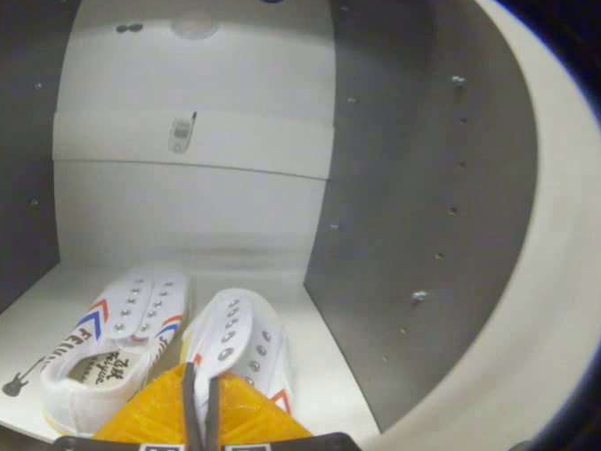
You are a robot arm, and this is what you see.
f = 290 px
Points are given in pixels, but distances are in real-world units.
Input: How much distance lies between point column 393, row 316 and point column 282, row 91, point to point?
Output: About 0.284 metres
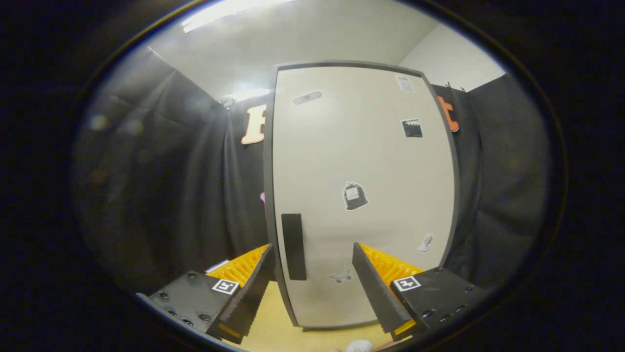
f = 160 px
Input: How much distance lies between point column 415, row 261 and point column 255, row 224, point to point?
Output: About 0.805 metres
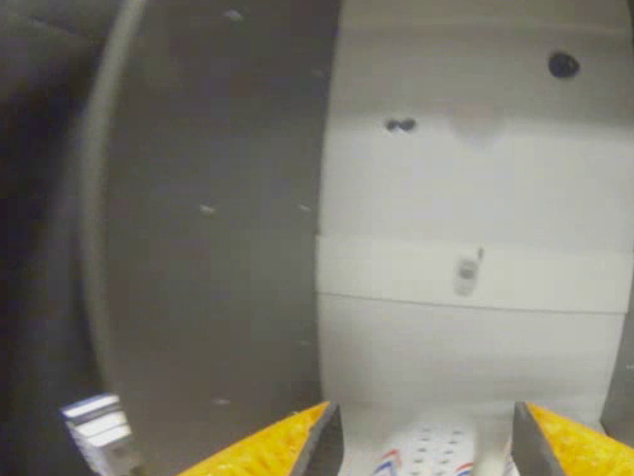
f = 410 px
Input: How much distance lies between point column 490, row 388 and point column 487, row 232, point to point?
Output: About 0.196 metres
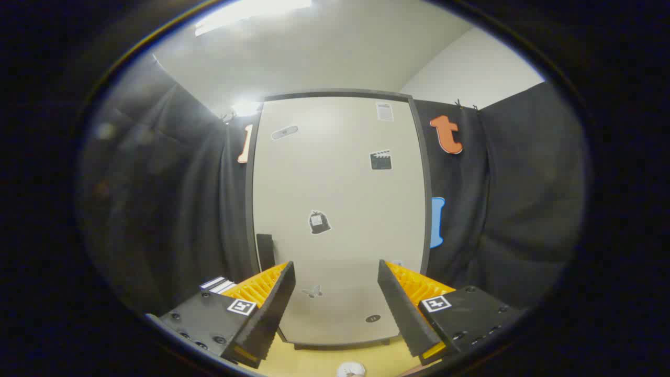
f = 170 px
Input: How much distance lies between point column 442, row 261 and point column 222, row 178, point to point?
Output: About 1.372 metres
